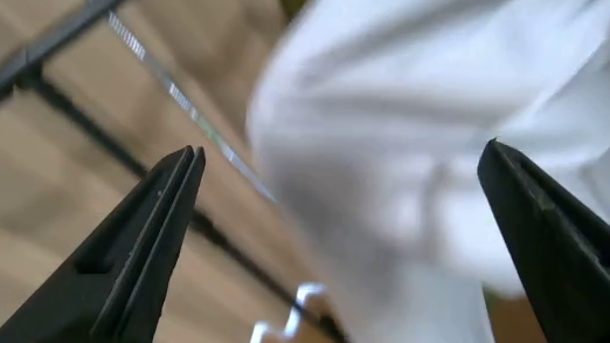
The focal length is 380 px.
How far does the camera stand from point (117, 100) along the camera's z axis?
2.008 ft

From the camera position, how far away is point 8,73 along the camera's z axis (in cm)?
37.0

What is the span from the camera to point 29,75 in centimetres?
37.8

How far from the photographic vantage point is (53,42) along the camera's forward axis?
377 mm

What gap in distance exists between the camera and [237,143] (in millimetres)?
781
